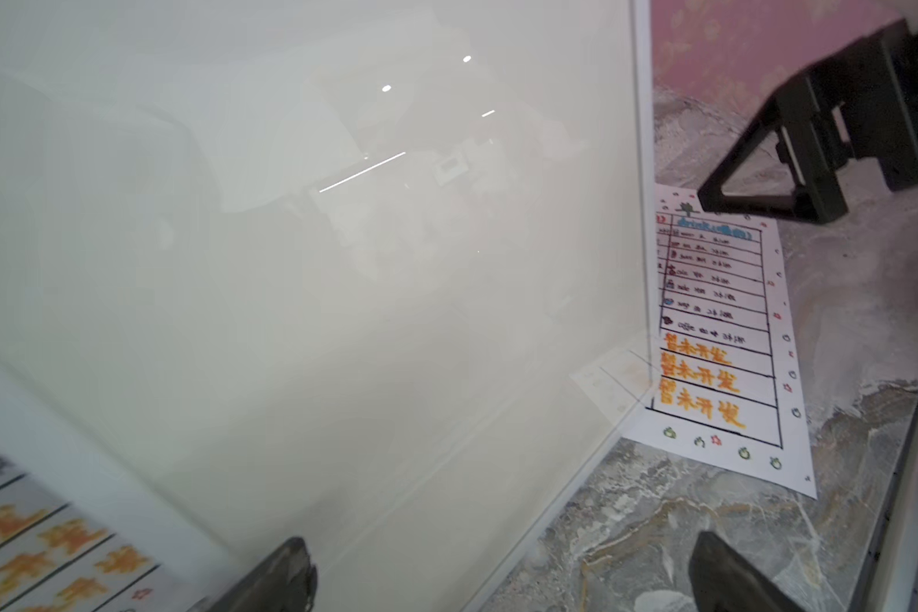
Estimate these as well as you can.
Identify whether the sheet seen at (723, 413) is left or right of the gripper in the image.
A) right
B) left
A) right
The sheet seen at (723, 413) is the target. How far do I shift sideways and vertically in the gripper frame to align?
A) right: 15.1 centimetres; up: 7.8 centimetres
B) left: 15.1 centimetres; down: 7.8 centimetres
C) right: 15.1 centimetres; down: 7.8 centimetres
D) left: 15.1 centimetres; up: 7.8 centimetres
C) right: 15.1 centimetres; down: 7.8 centimetres
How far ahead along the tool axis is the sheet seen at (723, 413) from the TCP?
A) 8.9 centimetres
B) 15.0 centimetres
B) 15.0 centimetres
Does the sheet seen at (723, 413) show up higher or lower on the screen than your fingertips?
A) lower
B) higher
B) higher
